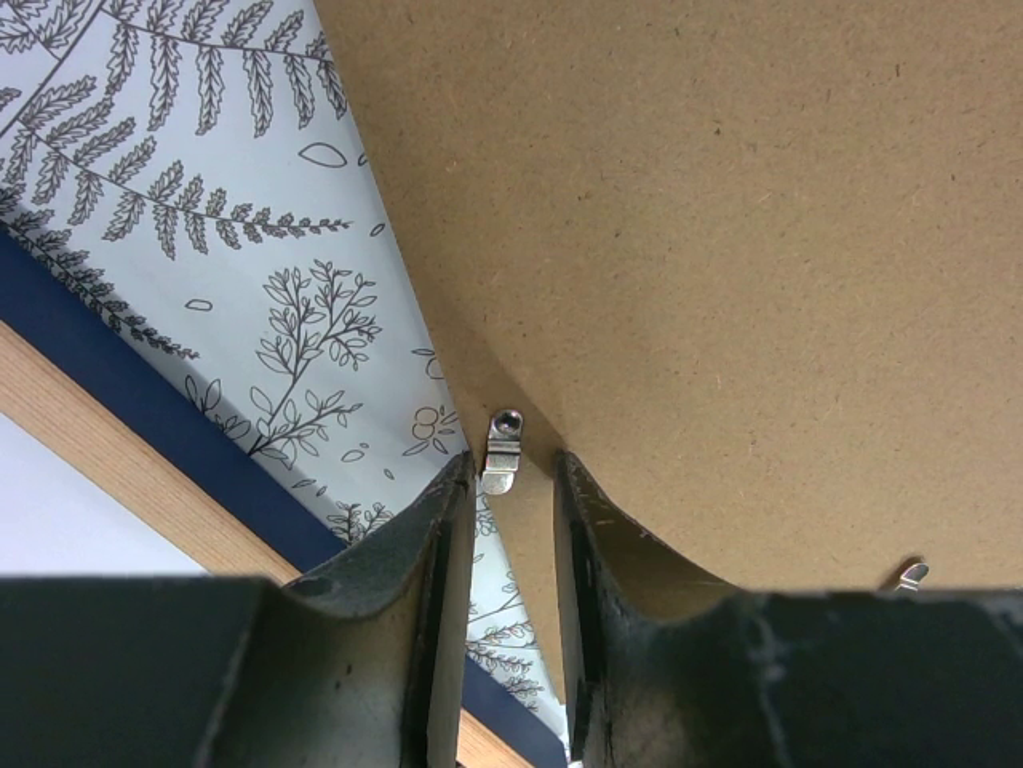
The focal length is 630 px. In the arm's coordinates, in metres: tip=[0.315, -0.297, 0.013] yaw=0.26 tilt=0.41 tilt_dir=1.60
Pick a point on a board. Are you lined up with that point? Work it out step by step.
Board: pixel (720, 240)
Going straight down, the gripper lands at: (512, 468)
Error right in the picture ≈ 0.043 m
Error up in the picture ≈ 0.054 m
Picture right, in the arm's axes = (cos(yaw), sin(yaw)) = (cos(0.26), sin(0.26)) = (0.966, 0.257)
Picture up, in the arm's axes = (-sin(yaw), cos(yaw)) = (-0.257, 0.966)
Move = error right × picture right + error up × picture up = 0.043 × (0.966, 0.257) + 0.054 × (-0.257, 0.966) = (0.028, 0.063) m
New position = tip + move = (0.315, -0.297) + (0.028, 0.063) = (0.343, -0.234) m
Distance to move = √(0.028² + 0.063²) = 0.069 m
Lined up (within 0.02 m)? 0.069 ≥ 0.02, so no
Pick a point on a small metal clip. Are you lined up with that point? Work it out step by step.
Small metal clip: pixel (504, 453)
Going straight down, the gripper lands at: (512, 468)
Error right in the picture ≈ -0.002 m
Error up in the picture ≈ 0.005 m
Picture right, in the arm's axes = (cos(yaw), sin(yaw)) = (cos(0.26), sin(0.26)) = (0.966, 0.257)
Picture up, in the arm's axes = (-sin(yaw), cos(yaw)) = (-0.257, 0.966)
Move = error right × picture right + error up × picture up = -0.002 × (0.966, 0.257) + 0.005 × (-0.257, 0.966) = (-0.003, 0.004) m
New position = tip + move = (0.315, -0.297) + (-0.003, 0.004) = (0.312, -0.293) m
Distance to move = √((-0.003)² + 0.004²) = 0.005 m
Lined up (within 0.02 m)? 0.005 < 0.02, so yes
